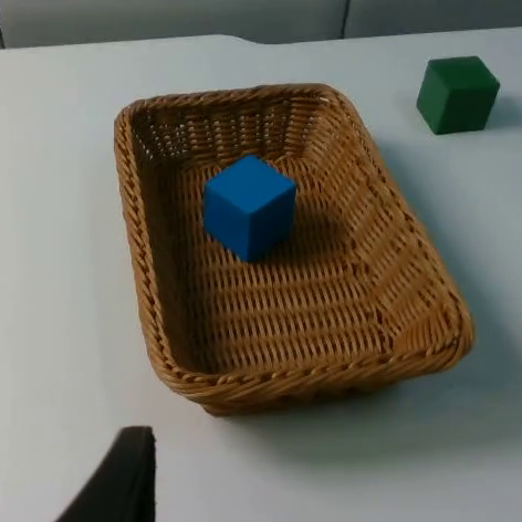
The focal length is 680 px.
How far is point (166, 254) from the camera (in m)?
0.514
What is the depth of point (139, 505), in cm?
8.4
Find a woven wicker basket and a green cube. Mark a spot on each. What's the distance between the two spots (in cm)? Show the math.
Woven wicker basket: pixel (353, 306), depth ≈ 49.5 cm
Green cube: pixel (458, 89), depth ≈ 60.8 cm
Gap across the image ≈ 22.4 cm
Depth gap = 60.8 − 49.5 = 11.3 cm
Total distance = √(gap across the image² + depth gap²) = √(22.4² + 11.3²) = 25.1 cm
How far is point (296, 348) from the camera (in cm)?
47.4
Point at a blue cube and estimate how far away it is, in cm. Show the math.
Location: (249, 199)
Opposite edges: (221, 244), (276, 170)
Size in the image = √((276 − 221)² + (244 − 170)²) = 92 px
Real size ≈ 7.0 cm
Distance = focal length × real size ÷ size in the image = 680 × 7.0 ÷ 92 = 51.7 cm
